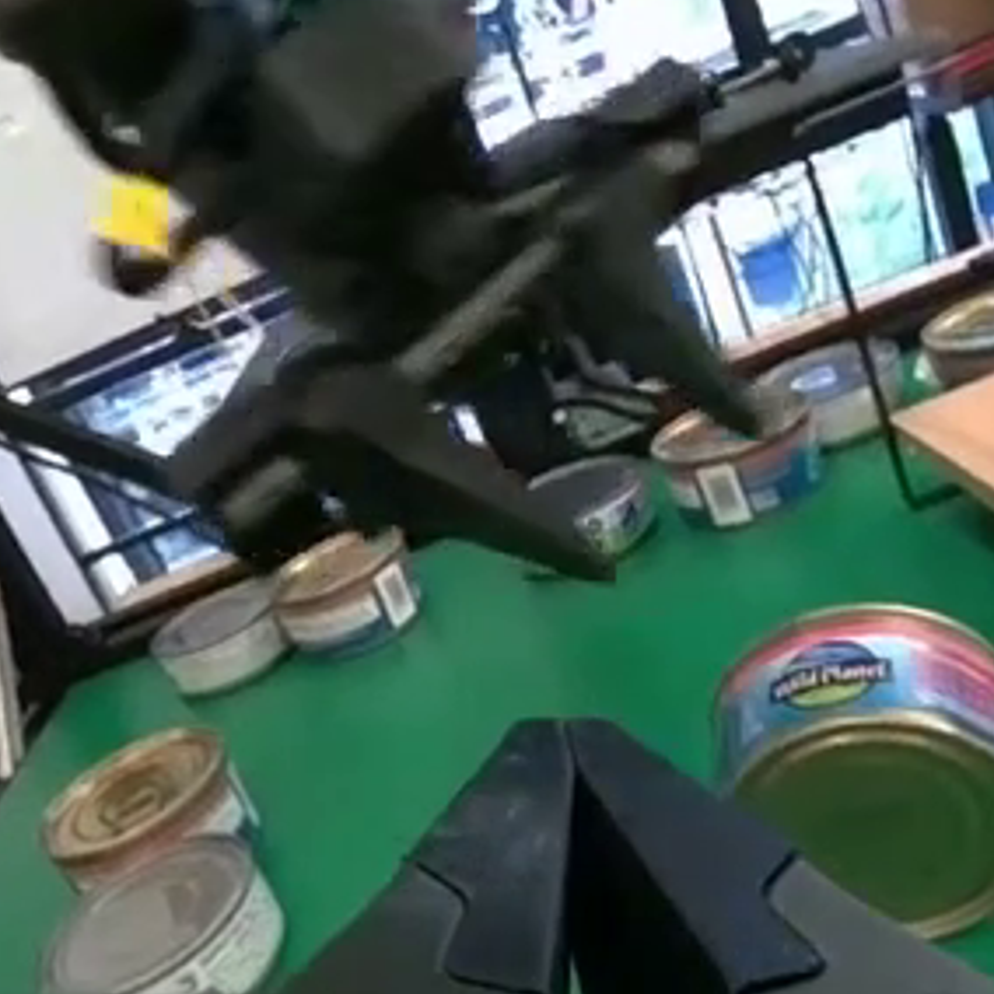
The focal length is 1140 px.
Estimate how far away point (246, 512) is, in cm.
27.3
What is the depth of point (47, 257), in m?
2.984
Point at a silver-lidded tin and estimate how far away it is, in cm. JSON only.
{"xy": [173, 939], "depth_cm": 39.0}
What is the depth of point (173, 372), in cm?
310.5
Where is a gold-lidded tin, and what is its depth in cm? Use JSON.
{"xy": [155, 796], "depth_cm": 47.1}
